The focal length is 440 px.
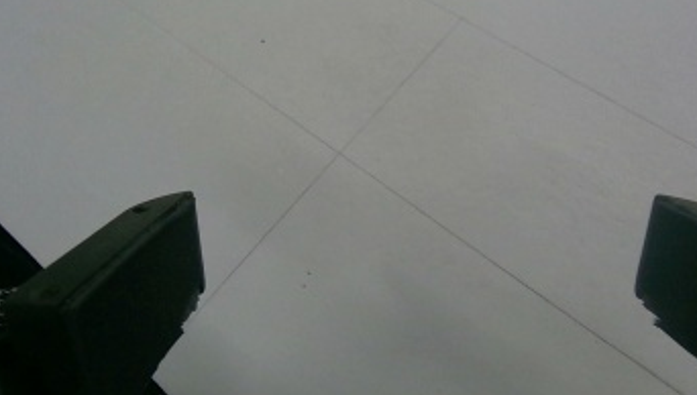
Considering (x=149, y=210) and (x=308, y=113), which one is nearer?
(x=149, y=210)

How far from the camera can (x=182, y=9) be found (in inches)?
8.99

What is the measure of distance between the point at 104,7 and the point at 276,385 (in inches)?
8.11

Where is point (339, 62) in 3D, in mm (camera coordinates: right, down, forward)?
(-4, -64, 209)

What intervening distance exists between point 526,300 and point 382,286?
5.4 cm

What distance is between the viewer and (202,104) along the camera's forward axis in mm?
206

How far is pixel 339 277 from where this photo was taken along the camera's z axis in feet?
0.564

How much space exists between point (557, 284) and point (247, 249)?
0.120 metres

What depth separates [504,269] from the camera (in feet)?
0.550

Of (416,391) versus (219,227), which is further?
(219,227)

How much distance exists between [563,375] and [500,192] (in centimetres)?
7.1

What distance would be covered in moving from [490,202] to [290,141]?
0.292 ft

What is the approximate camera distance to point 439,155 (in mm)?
187

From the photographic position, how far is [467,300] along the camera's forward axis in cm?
16.5

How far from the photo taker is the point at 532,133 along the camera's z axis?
187mm

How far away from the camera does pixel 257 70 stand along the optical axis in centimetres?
21.1

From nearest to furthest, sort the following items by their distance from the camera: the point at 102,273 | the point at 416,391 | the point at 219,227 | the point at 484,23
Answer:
the point at 102,273
the point at 416,391
the point at 219,227
the point at 484,23

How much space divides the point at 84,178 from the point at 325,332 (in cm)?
12.4

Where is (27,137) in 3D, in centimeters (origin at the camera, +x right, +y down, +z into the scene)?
(-14.4, -2.7, 20.6)

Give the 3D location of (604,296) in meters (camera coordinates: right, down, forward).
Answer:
(0.096, 0.037, 0.161)

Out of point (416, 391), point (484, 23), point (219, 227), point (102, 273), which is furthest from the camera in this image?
point (484, 23)

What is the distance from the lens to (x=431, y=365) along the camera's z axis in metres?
0.158

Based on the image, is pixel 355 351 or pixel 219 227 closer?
pixel 355 351
